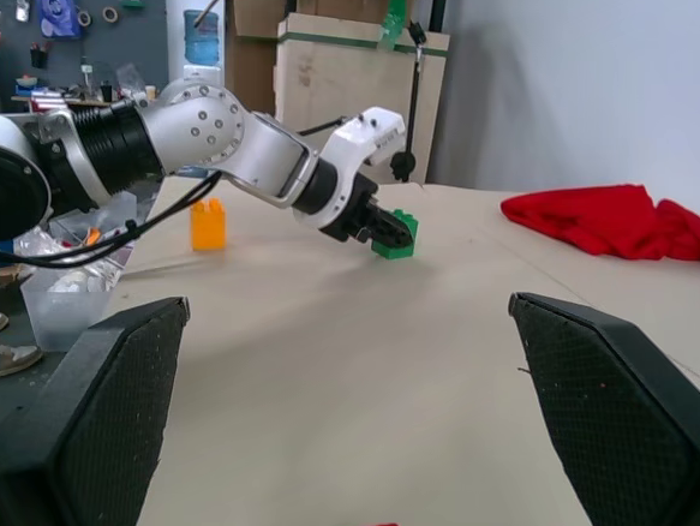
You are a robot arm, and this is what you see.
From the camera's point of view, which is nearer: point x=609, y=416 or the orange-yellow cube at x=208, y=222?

Point x=609, y=416.

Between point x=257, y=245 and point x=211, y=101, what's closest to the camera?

Point x=211, y=101.

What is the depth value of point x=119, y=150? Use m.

0.303 meters.

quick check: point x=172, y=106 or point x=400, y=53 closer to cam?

Point x=172, y=106.

